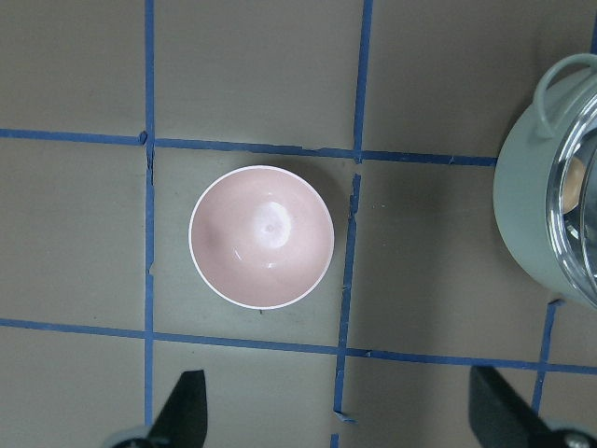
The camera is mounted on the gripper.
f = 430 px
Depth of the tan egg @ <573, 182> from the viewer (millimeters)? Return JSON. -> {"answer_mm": 367}
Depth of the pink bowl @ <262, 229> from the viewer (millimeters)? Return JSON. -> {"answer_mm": 503}
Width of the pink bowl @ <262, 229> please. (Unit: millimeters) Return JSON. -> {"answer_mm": 153}
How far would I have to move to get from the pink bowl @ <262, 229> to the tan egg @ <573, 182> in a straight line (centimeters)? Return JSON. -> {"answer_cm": 31}
